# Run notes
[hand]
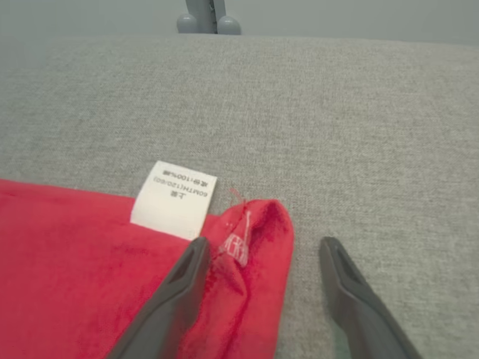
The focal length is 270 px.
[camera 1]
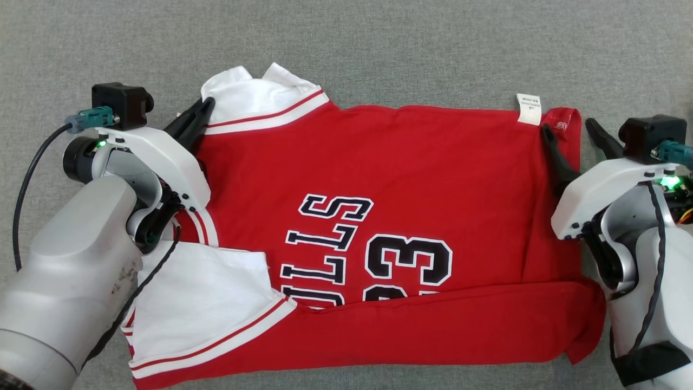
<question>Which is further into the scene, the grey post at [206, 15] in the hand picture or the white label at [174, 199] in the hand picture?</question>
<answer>the grey post</answer>
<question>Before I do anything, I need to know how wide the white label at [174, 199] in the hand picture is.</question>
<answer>roughly 27 mm</answer>
